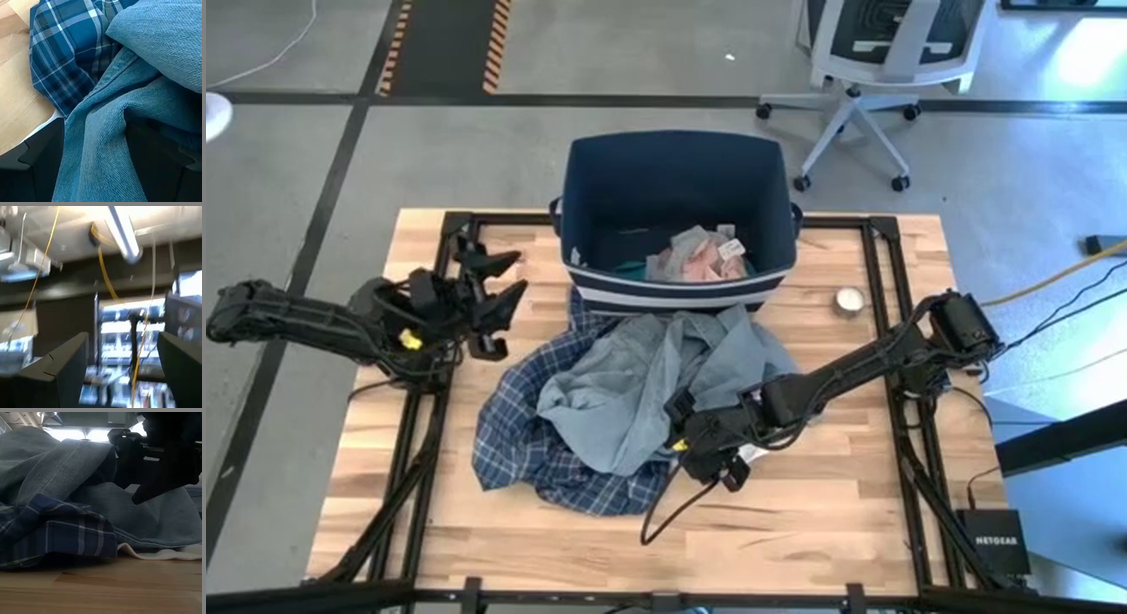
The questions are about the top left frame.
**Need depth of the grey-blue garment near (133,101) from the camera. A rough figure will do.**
11 centimetres

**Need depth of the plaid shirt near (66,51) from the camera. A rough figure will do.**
13 centimetres

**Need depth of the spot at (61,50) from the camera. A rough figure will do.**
13 centimetres

